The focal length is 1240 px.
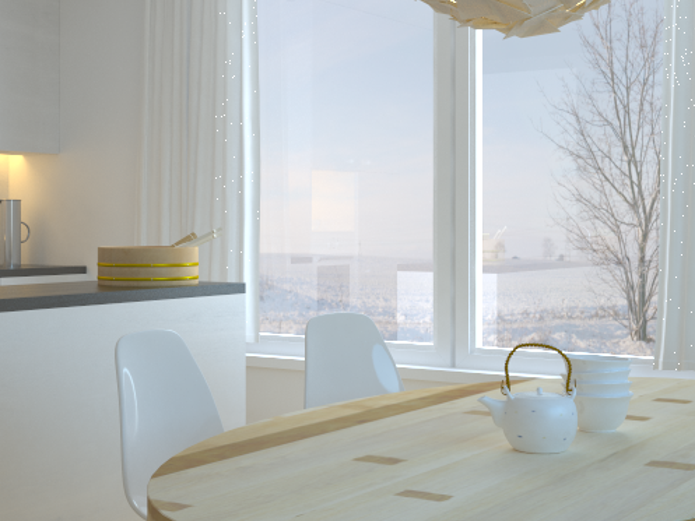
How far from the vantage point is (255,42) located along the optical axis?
231 inches

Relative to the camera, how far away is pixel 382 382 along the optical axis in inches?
151

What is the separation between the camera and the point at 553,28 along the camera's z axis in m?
2.72

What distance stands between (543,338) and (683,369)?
2.27 ft

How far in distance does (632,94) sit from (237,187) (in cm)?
192

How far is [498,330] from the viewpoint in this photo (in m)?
5.37

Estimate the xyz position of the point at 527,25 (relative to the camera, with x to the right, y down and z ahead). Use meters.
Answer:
(0.39, -0.50, 2.66)

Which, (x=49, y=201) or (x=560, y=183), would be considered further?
(x=49, y=201)

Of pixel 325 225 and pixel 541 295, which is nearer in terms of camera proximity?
pixel 541 295

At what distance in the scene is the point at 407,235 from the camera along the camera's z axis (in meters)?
5.59

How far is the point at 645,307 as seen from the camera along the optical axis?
5.03 meters

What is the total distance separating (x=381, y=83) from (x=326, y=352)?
86.2 inches

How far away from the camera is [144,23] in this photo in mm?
6146

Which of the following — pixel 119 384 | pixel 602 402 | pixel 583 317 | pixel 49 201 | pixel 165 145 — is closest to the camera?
pixel 602 402

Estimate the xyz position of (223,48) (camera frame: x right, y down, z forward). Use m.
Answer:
(-0.60, -1.02, 5.89)

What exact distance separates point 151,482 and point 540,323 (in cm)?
334

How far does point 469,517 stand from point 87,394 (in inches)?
90.1

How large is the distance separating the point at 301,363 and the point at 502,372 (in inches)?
38.3

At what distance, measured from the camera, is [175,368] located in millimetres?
3223

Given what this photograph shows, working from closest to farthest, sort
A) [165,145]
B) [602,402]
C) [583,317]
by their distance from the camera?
[602,402] < [583,317] < [165,145]

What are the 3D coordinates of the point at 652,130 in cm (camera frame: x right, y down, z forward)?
(121, -52, 499)

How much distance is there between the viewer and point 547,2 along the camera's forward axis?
2590 millimetres

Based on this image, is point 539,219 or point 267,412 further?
point 267,412
